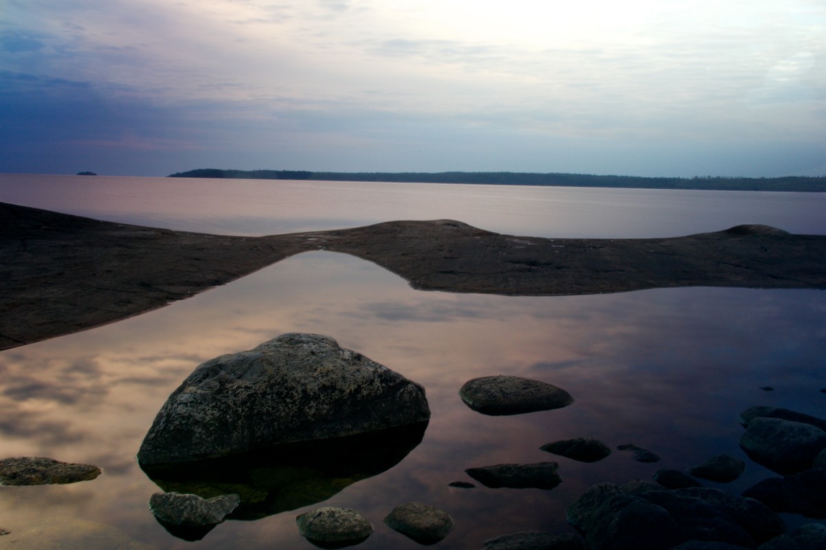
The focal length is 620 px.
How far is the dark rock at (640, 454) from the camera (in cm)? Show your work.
Endpoints: (617, 445), (658, 461)
Physical span ≈ 36.0 cm
Span in the image = √((658 − 617)² + (461 − 445)²) = 44 px
Depth = focal length × physical span / span in the image = 620 × 36.0 / 44 = 507.3 cm
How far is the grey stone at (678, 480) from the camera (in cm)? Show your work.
Endpoints: (653, 478), (701, 484)
Physical span ≈ 35.9 cm
Span in the image = √((701 − 653)² + (484 − 478)²) = 48 px
Depth = focal length × physical span / span in the image = 620 × 35.9 / 48 = 463.7 cm
